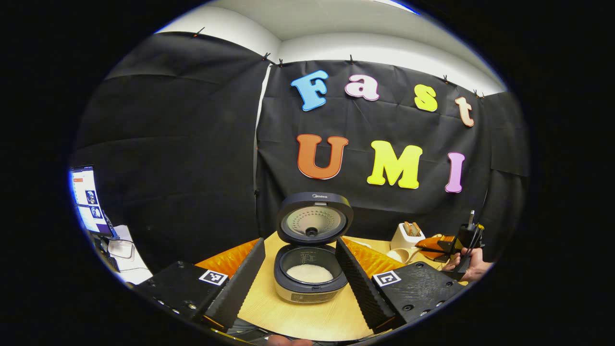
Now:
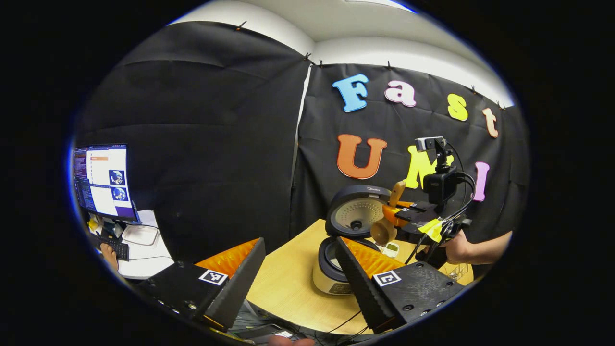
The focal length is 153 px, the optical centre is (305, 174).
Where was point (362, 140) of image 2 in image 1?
[323, 139]
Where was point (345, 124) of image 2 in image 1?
[304, 123]
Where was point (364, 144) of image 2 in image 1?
[324, 143]
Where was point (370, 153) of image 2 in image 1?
[331, 152]
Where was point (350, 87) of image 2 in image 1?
[309, 84]
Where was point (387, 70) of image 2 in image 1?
[348, 65]
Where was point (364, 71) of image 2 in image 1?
[324, 67]
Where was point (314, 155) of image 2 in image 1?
[274, 158]
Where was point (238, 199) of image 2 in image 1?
[201, 209]
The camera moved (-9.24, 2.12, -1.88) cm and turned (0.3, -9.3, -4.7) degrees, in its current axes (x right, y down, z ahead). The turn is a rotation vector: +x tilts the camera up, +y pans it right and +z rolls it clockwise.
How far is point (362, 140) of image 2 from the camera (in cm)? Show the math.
Same point in image 1: (323, 139)
Lens distortion: too large to triangulate
Estimated depth ≈ 89.9 cm
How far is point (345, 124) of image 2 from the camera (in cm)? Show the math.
Same point in image 1: (304, 123)
Lens distortion: too large to triangulate
Estimated depth ≈ 93.6 cm
